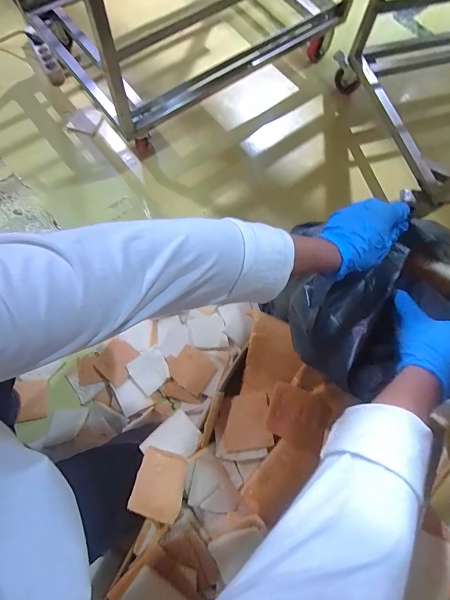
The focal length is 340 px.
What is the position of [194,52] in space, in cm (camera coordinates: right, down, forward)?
(-11.7, -93.8, 128.2)

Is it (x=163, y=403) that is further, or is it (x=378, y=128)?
(x=378, y=128)

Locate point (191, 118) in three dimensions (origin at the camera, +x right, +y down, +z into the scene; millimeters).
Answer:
(-117, -635, 1183)

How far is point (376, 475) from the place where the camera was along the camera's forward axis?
0.282 metres

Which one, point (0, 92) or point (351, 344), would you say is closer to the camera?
point (351, 344)

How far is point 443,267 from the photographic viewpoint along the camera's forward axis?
0.524 m

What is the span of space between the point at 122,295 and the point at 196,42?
4.770 ft

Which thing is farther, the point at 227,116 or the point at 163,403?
the point at 227,116

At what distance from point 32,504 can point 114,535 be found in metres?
0.449

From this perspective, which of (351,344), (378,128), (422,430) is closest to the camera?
(422,430)

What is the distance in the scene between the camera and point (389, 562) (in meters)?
0.237

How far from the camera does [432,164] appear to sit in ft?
3.355

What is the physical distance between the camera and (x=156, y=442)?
0.605 meters

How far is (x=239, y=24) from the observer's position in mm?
1400

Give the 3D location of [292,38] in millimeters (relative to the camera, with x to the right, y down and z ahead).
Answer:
(222, -868, 1121)

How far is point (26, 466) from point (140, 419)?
57.5 cm

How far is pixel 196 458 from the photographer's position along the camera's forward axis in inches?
24.10

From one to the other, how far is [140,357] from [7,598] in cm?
67.4

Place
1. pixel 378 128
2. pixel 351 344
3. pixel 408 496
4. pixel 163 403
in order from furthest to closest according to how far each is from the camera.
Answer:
1. pixel 378 128
2. pixel 163 403
3. pixel 351 344
4. pixel 408 496

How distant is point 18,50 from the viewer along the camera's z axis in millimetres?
1280

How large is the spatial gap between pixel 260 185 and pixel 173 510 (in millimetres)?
1014

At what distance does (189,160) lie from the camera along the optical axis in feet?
3.776

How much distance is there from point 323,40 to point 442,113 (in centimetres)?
51.7
